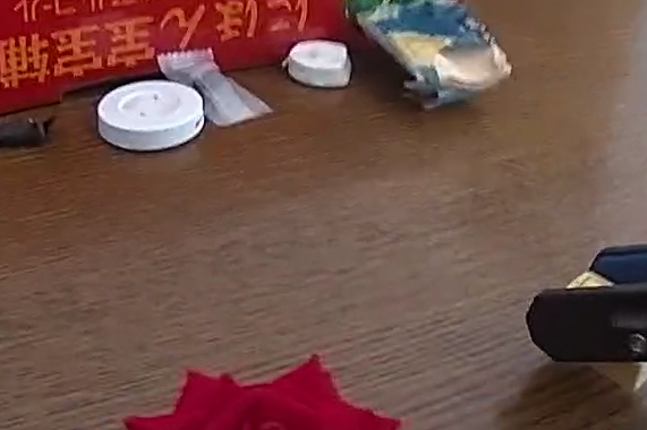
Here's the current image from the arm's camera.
Must the white cap near [141, 114] go left or right to be in the horizontal centre of the picture?
right

I need to know whether the white cap near [141, 114] is narrow enough for fingers that open to 3.7 in. Is it? Answer yes or no.
yes

